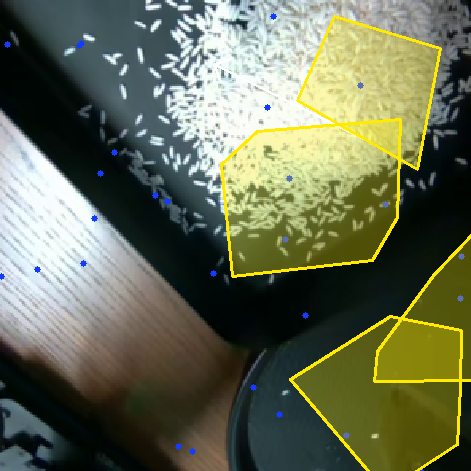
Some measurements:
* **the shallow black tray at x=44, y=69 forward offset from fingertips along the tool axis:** 15.7 centimeters.
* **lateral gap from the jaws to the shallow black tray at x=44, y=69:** 7.0 centimeters left.
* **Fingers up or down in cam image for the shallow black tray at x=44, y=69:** Up.
